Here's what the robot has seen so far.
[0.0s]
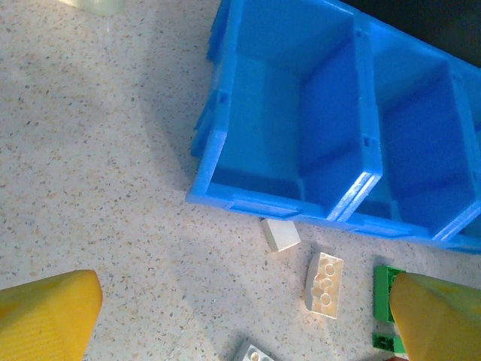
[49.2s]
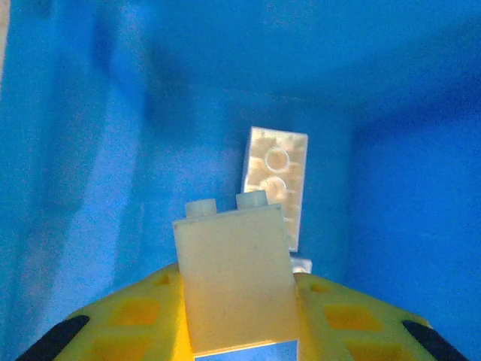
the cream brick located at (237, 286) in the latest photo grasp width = 30 millimeters
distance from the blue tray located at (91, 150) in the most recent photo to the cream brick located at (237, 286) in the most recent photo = 67 millimeters
